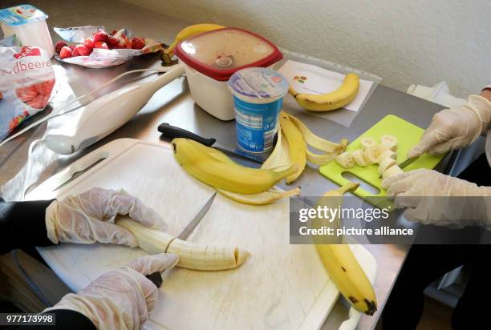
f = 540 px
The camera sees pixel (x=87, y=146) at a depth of 849 millimetres.
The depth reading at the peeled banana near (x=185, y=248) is 681 millimetres.
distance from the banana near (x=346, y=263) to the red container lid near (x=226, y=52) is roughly 426 millimetres
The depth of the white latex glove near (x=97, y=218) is 701 millimetres.
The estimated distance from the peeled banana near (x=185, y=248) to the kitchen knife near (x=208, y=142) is 210 millimetres.
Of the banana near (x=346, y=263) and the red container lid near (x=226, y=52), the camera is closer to the banana.
